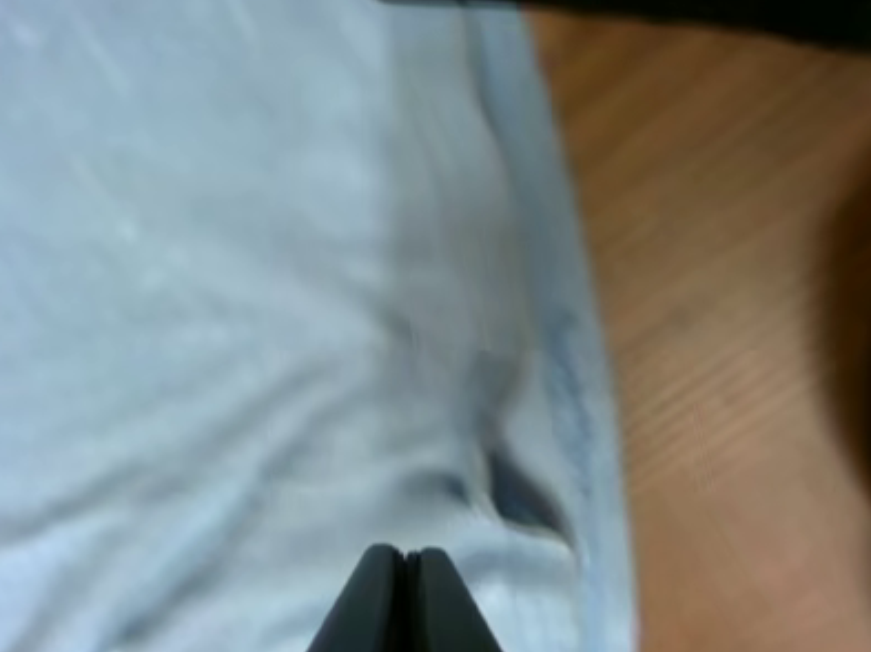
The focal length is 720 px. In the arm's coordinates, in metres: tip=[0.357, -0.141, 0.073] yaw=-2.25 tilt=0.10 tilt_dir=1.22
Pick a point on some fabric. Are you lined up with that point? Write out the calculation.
Fabric: at (151, 342)
Going straight down, the gripper lands at: (436, 321)
Gap right in the image ≈ -0.070 m
Gap up in the image ≈ -0.010 m
Image right, in the arm's axes = (cos(yaw), sin(yaw)) = (cos(-2.25), sin(-2.25)) = (-0.628, -0.778)
Image up, in the arm's axes = (-sin(yaw), cos(yaw)) = (0.778, -0.628)
Move = gap right × image right + gap up × image up = -0.070 × (-0.628, -0.778) + (-0.010) × (0.778, -0.628) = (0.036, 0.061) m
Goal = tip + move = (0.357, -0.141) + (0.036, 0.061) = (0.393, -0.080) m
Distance to move = √(0.036² + 0.061²) = 0.071 m
Lined up (within 0.02 m)? 0.071 ≥ 0.02, so no
